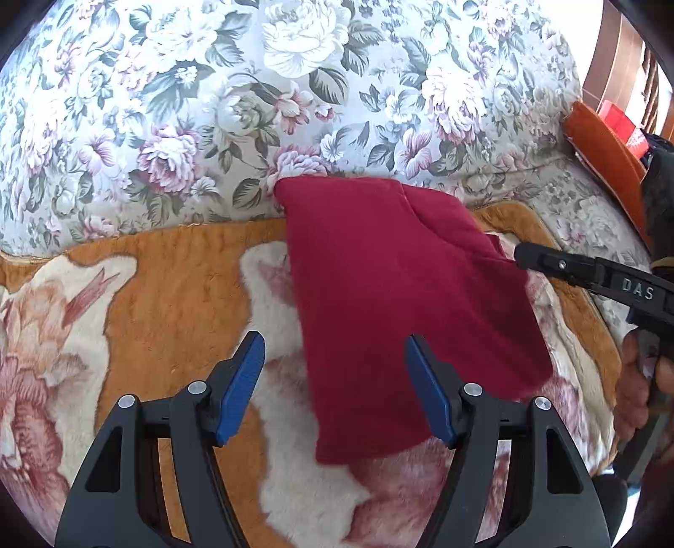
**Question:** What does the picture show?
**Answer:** A dark red cloth lies on a brown and cream flowered throw in front of a pale floral backrest, with a gripper in the foreground and a hand at the right.

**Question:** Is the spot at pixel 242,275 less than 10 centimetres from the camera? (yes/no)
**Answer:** No.

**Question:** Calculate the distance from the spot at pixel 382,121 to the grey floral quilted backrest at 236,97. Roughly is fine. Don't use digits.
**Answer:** Seventeen centimetres.

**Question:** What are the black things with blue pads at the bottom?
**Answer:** They are the two fingers of a gripper.

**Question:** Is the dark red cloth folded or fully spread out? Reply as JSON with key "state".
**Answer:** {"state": "folded"}

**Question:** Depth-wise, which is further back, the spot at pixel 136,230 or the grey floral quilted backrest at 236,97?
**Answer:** The spot at pixel 136,230.

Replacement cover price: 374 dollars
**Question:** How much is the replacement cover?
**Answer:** 374 dollars

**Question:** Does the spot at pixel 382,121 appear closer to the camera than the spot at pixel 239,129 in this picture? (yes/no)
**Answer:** No.

